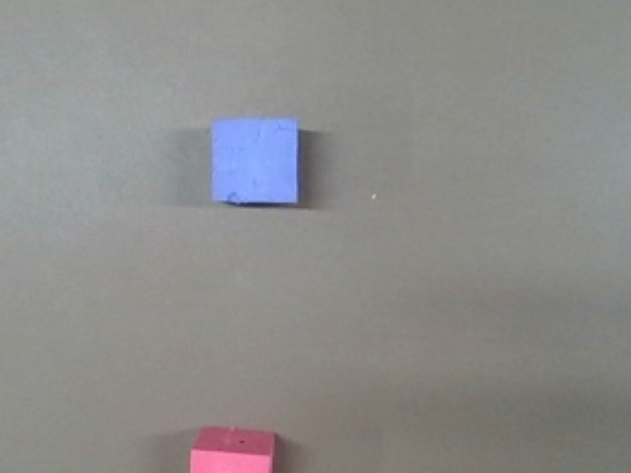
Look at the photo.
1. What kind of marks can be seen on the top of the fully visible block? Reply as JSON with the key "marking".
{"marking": "small dark scuffs and nicks"}
2. Could you work out the distance between the spot at pixel (281, 301) and the spot at pixel (59, 157), in centimetres? Reply in plain English.
The spot at pixel (59, 157) lies at a distance from the spot at pixel (281, 301) of about 21cm.
3. what is distance between the spot at pixel (273, 371) and the spot at pixel (289, 337)
(in centimetres) Reply in plain English.
The real-world distance between the spot at pixel (273, 371) and the spot at pixel (289, 337) is approximately 3cm.
4. Using depth, how far is the purple-blue cube at (255, 165) from the spot at pixel (509, 323), in centimetres? Reply in plain English.
The purple-blue cube at (255, 165) and the spot at pixel (509, 323) are 24cm apart.
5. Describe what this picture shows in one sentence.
A blue cube and a pinkish-red block, partly cut off by the bottom edge, sit on a plain grey-brown surface.
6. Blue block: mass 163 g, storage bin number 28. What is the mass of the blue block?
The blue block has a mass of 163 g.
